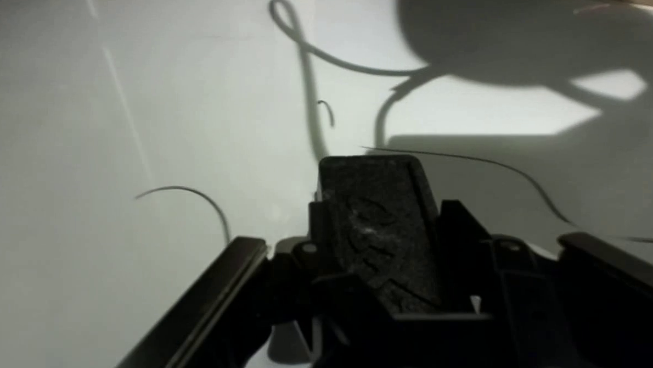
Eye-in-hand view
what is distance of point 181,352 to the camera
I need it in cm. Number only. 8.0
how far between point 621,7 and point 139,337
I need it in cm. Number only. 57.3
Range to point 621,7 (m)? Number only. 0.465
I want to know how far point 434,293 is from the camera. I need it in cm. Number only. 14.1
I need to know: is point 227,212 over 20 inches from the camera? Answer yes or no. no
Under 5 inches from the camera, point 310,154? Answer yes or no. no
